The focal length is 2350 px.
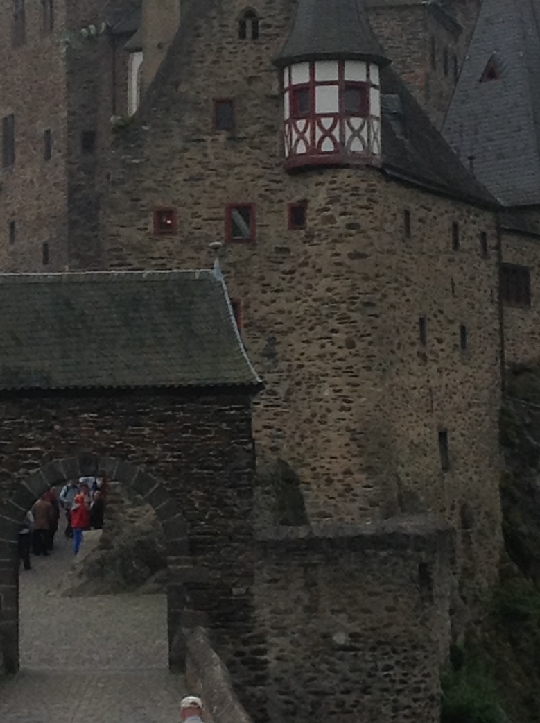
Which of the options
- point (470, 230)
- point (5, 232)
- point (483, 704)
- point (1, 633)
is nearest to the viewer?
point (1, 633)

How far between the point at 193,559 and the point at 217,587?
44 cm

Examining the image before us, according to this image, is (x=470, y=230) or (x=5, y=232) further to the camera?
(x=5, y=232)

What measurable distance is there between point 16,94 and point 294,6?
1652 centimetres

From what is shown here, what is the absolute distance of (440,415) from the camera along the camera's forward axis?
42792mm

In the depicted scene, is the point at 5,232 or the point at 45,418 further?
the point at 5,232

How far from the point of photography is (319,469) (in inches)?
1591

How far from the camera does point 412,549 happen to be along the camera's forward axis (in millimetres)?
32434

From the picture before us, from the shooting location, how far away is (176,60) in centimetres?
4224

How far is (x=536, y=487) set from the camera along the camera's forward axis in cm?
4619

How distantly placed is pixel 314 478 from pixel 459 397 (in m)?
4.52

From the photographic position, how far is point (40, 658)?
94.1ft

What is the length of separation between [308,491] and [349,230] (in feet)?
14.9

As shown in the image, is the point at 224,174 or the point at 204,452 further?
the point at 224,174

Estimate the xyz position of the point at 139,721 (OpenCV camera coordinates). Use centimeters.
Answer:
(-126, 349, 2281)

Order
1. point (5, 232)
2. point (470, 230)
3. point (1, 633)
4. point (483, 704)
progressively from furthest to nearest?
point (5, 232) > point (470, 230) > point (483, 704) > point (1, 633)

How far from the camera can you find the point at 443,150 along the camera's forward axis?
1791 inches

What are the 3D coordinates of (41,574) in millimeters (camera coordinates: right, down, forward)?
(-3785, 3540, 38934)

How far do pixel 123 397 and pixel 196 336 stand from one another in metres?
1.37

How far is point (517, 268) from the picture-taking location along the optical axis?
47153 millimetres

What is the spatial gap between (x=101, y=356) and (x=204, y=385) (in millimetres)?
1329

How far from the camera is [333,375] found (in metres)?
40.4

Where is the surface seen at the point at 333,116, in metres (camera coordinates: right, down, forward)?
(1.10, -4.26, 40.85)
